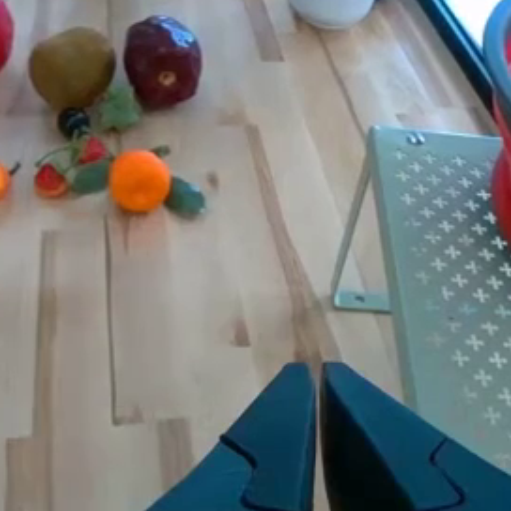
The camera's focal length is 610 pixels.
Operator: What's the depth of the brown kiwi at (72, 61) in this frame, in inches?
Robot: 19
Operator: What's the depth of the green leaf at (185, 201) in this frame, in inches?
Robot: 18
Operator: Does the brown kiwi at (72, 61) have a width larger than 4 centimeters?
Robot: Yes.
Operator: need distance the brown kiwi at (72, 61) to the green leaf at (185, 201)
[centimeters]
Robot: 15
